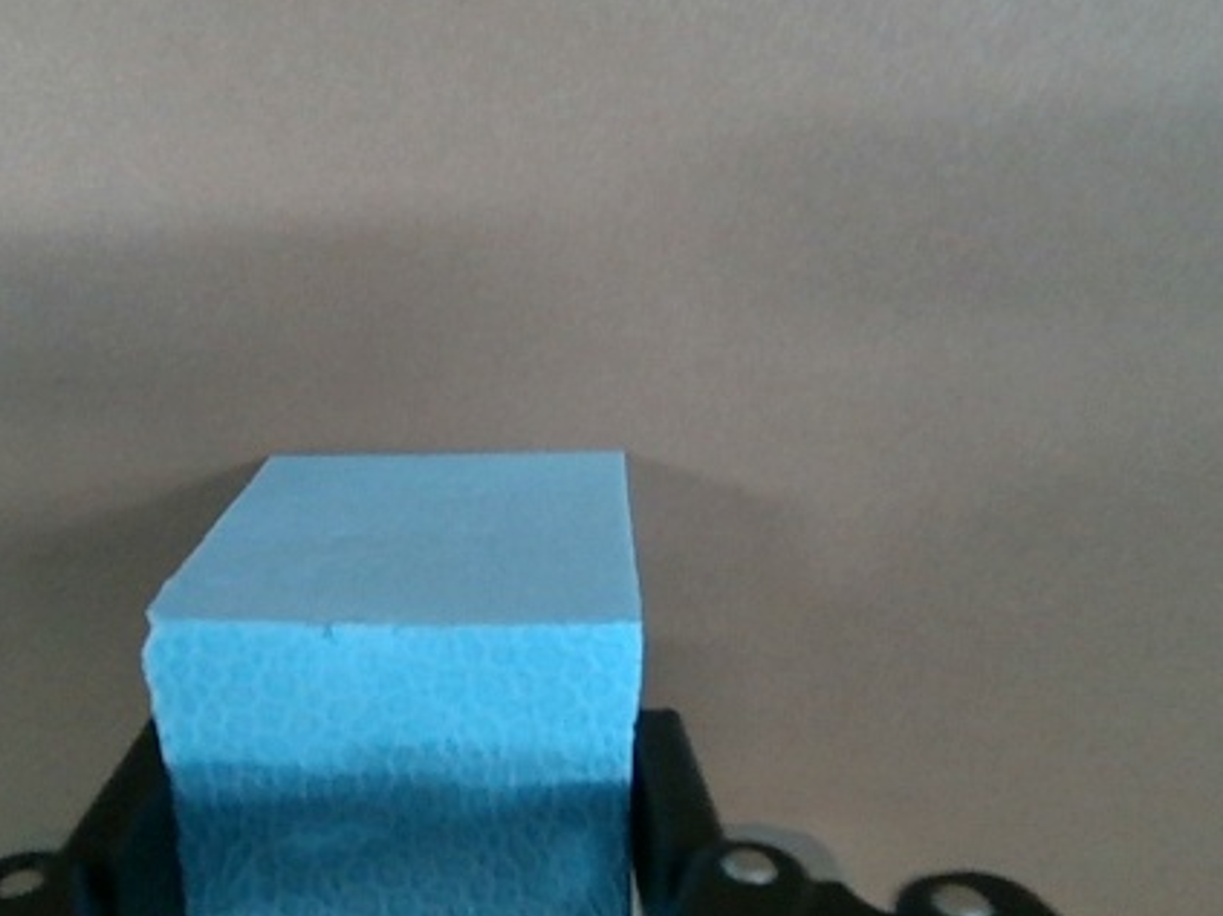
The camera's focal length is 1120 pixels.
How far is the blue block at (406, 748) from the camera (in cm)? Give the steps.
Physical size ≈ 5.3 cm
Edge pixels: (163, 748), (628, 748)
Size in pixels = 628 − 163 = 465 px
Depth = focal length × physical size ÷ size in pixels = 1120 × 5.3 ÷ 465 = 12.8 cm
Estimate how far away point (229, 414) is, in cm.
18.8
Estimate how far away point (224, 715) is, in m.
0.127
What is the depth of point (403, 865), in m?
0.130
